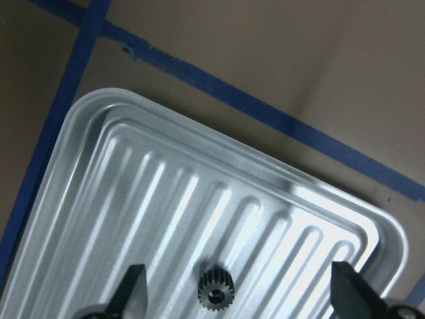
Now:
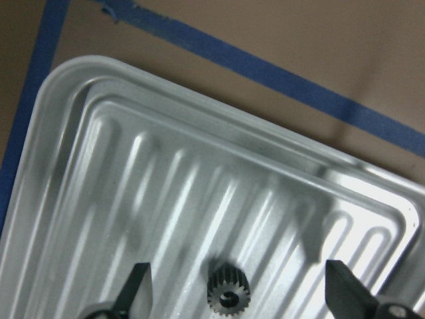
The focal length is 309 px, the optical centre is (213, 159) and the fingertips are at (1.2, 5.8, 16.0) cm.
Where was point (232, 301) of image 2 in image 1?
[219, 298]
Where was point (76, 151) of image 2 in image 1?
[93, 163]
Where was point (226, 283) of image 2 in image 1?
[214, 282]
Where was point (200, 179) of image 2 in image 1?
[197, 192]
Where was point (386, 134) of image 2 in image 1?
[353, 164]
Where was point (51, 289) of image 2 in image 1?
[61, 281]
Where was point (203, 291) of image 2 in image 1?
[194, 288]
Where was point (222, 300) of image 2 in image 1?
[210, 297]
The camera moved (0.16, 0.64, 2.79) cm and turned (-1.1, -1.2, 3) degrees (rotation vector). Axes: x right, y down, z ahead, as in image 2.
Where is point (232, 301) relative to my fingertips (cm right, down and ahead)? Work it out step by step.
Same point in image 1: (219, 298)
Lens distortion: small
Without the rotation = (219, 298) rotated by (1.1, 1.2, -3) degrees = (232, 290)
Parallax in y = 290 - 301 = -11 px
Pixels from centre = 290 - 159 = 131 px
Depth = (focal length · move down - pixels from centre · move ahead) / parallax = (309 · 0.64 - 131 · 2.79) / (-11) = (197.76 - 365.49) / (-11) = -167.73 / (-11) = 15.2 cm
Right of the camera = (x - centre x) · depth / focal length = (232 - 213) · 15.2 / 309 = 0.9 cm
Down from the camera = (y - centre y) · depth / focal length = (301 - 159) · 15.2 / 309 = 7.0 cm
Offset = (right, down, depth) - fingertips = (0.9, 7.0, 15.2) - (1.2, 5.8, 16.0) = (-0.3, 1.2, -0.8) cm
Would closing now pinch that exact spot? maybe
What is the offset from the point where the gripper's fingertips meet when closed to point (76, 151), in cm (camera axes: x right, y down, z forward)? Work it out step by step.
Same point in image 1: (93, 163)
Lens distortion: small
Without the rotation = (93, 163) rotated by (1.1, 1.2, -3) degrees = (101, 163)
Parallax in x = 101 - 76 = 25 px
Pixels from centre = 101 - 213 = -112 px
Depth = (focal length · move right - pixels from centre · move ahead) / parallax = (309 · 0.16 - (-112) · 2.79) / 25 = (49.44 - (-312.48)) / 25 = 361.92 / 25 = 14.5 cm
Right of the camera = (x - centre x) · depth / focal length = (76 - 213) · 14.5 / 309 = -6.4 cm
Down from the camera = (y - centre y) · depth / focal length = (151 - 159) · 14.5 / 309 = -0.4 cm
Offset = (right, down, depth) - fingertips = (-6.4, -0.4, 14.5) - (1.2, 5.8, 16.0) = (-7.6, -6.2, -1.5) cm
Would closing now pinch that exact spot? no
